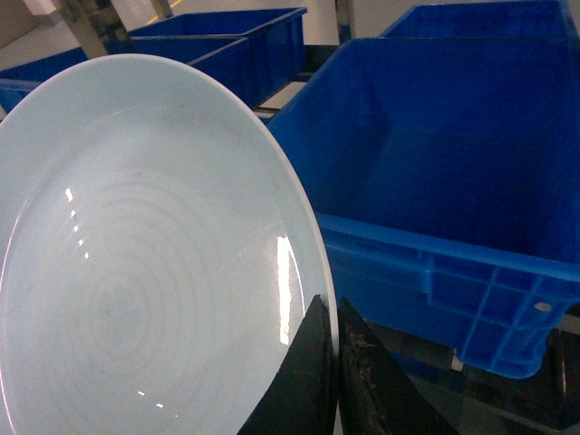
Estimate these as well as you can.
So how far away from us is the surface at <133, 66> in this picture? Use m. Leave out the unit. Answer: 0.118
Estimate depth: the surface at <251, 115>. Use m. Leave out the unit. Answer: 0.097
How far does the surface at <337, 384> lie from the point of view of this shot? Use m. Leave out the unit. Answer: 0.086
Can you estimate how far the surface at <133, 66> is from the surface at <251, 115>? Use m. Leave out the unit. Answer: 0.052
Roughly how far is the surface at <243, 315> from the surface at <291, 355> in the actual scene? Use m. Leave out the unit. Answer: 0.042
